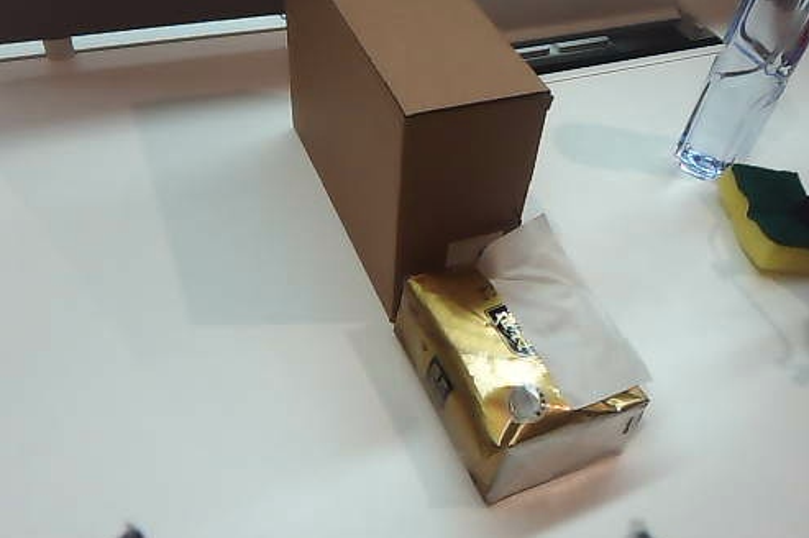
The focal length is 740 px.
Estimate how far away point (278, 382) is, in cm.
46.5
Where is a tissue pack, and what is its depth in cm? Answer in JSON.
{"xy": [519, 435], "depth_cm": 39.6}
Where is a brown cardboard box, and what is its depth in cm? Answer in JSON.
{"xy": [417, 110], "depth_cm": 39.1}
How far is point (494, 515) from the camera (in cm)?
42.4
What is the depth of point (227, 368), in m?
0.468
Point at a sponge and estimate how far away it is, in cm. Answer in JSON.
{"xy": [760, 197], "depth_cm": 62.1}
